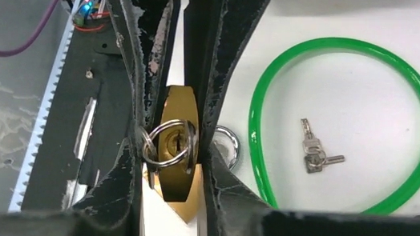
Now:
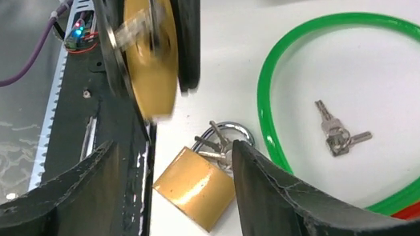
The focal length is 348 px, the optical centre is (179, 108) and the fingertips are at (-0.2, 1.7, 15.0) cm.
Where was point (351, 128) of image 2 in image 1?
[328, 149]
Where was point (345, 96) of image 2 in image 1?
[329, 118]
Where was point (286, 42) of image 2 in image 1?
[287, 56]
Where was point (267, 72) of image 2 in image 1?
[264, 82]
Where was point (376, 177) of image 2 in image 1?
[341, 197]
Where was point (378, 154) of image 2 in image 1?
[347, 177]
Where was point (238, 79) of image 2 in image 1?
[236, 84]
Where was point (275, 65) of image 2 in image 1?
[273, 77]
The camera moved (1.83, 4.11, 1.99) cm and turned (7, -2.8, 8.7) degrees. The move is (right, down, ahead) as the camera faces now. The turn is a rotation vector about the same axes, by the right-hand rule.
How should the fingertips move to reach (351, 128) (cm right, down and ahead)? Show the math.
Same point in image 1: (328, 149)
Lens distortion: small
Corrected for the turn = (328, 149) rotated by (-7, 2.8, -8.7) degrees = (360, 169)
Shift in y = 169 − 128 = 41 px
Pixels from centre = 169 − 108 = 61 px
Depth = (focal length × move down − pixels from centre × move ahead) ÷ shift = (348 × 4.11 − 61 × 1.99) ÷ 41 = (1430.28 − 121.39) ÷ 41 = 1308.89 ÷ 41 = 31.9 cm
Right of the camera ≈ 15.9 cm
Down from the camera ≈ 1.8 cm
Offset = (right, down, depth) − fingertips = (15.9, 1.8, 31.9) − (-0.2, 1.7, 15.0) = (16.1, 0.1, 16.9) cm
Between the fingers? no
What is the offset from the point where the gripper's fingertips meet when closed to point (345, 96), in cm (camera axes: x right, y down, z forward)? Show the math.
Same point in image 1: (329, 118)
Lens distortion: small
Corrected for the turn = (329, 118) rotated by (-7, 2.8, -8.7) degrees = (354, 137)
Shift in y = 137 − 96 = 41 px
Pixels from centre = 137 − 108 = 29 px
Depth = (focal length × move down − pixels from centre × move ahead) ÷ shift = (348 × 4.11 − 29 × 1.99) ÷ 41 = (1430.28 − 57.71) ÷ 41 = 1372.57 ÷ 41 = 33.5 cm
Right of the camera ≈ 16.1 cm
Down from the camera ≈ -1.2 cm
Offset = (right, down, depth) − fingertips = (16.1, -1.2, 33.5) − (-0.2, 1.7, 15.0) = (16.3, -2.9, 18.5) cm
Between the fingers? no
